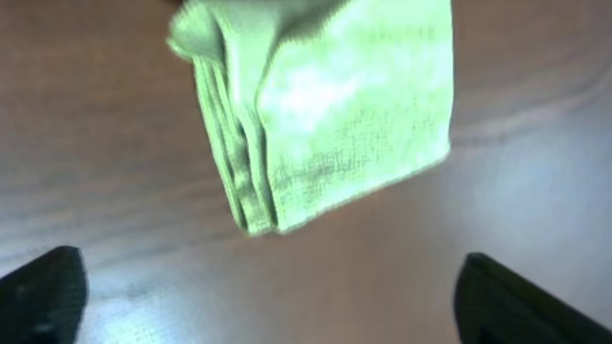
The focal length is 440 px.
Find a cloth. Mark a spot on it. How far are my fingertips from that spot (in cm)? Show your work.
Where the fingertips would meet: at (263, 271), depth ≈ 9.5 cm
Cloth: at (323, 61), depth ≈ 20.9 cm
Ahead = object depth - fingertip depth = 20.9 - 9.5 = 11.4 cm
Right of the fingertips ≈ 2.7 cm
Down from the fingertips ≈ -5.9 cm
Distance = sqrt(ahead^2 + right^2 + down^2) = sqrt(11.4^2 + 2.7^2 + (-5.9)^2) = 13.1 cm
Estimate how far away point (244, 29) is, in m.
0.185
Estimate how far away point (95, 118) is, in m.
0.213
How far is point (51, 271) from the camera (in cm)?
8.2
